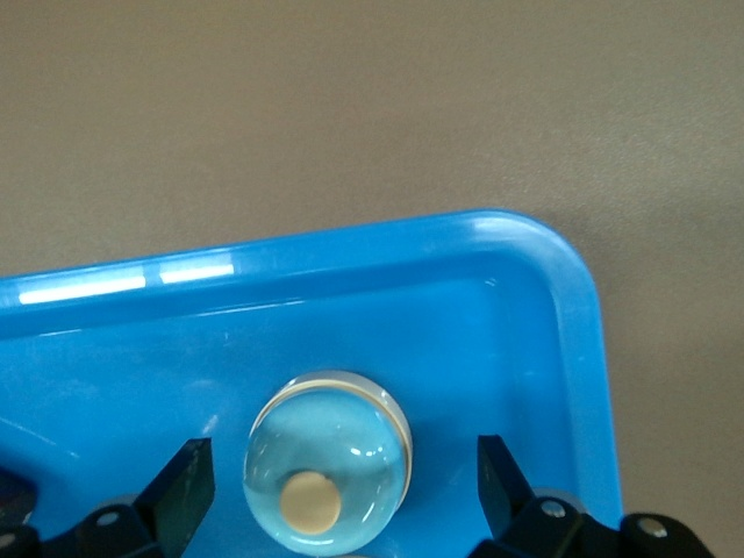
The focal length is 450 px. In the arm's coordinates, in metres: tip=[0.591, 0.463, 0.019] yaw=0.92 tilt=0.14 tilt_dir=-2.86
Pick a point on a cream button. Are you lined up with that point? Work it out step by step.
Cream button: at (310, 503)
Where the gripper would land: (345, 444)
Offset right in the image: about -0.007 m
Offset up in the image: about -0.009 m
Image right, in the arm's axes = (cos(yaw), sin(yaw)) = (cos(0.92), sin(0.92)) = (0.606, 0.796)
Image up, in the arm's axes = (-sin(yaw), cos(yaw)) = (-0.796, 0.606)
Move = offset right * image right + offset up * image up = -0.007 * (0.606, 0.796) + (-0.009) * (-0.796, 0.606) = (0.003, -0.011) m
Goal = tip + move = (0.591, 0.463) + (0.003, -0.011) = (0.594, 0.452) m
Distance to move = sqrt(0.003^2 + (-0.011)^2) = 0.011 m
Lined up (within 0.02 m)? 0.011 < 0.02, so yes
